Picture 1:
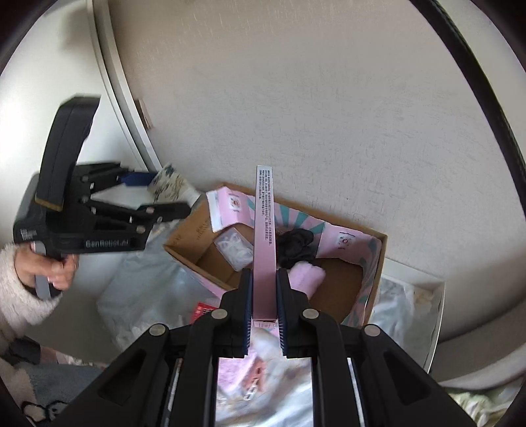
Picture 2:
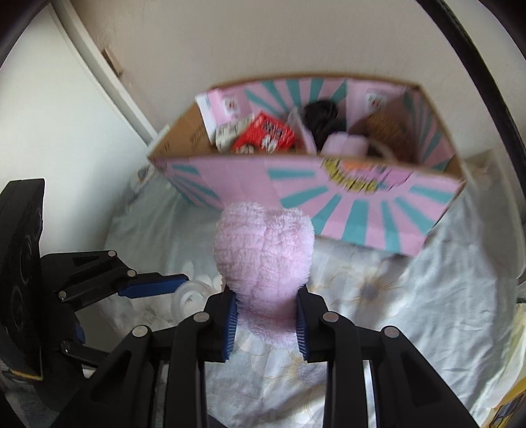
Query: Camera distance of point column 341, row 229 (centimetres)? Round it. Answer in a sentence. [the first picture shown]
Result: Point column 341, row 229 sits about 29 cm away.
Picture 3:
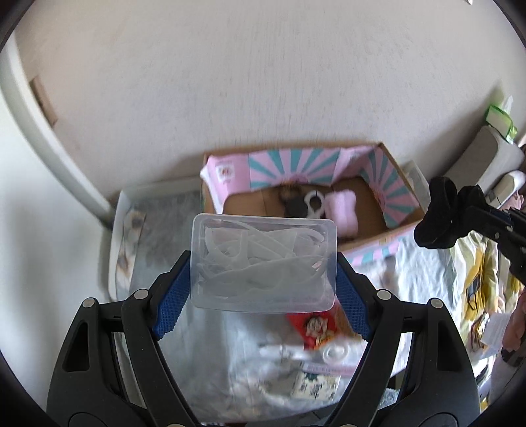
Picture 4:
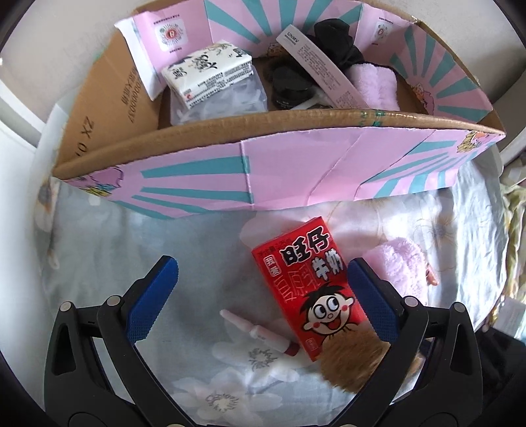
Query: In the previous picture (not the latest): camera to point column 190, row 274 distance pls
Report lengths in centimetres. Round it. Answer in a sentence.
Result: That's 10 cm.
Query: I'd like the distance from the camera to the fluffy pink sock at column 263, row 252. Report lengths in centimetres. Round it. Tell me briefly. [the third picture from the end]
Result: 10 cm, roughly.
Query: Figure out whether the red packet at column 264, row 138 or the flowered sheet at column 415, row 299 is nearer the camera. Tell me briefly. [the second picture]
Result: Should be the flowered sheet.
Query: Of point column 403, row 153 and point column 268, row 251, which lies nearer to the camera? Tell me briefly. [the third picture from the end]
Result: Point column 268, row 251, I think.
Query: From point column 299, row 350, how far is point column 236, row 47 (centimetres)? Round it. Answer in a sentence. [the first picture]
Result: I get 30 cm.
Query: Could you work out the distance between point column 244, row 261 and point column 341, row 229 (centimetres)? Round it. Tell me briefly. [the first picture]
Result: 18 cm or so.
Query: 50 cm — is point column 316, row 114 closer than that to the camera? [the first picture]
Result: yes
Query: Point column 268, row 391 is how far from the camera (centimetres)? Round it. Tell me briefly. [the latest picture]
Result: Roughly 12 cm.
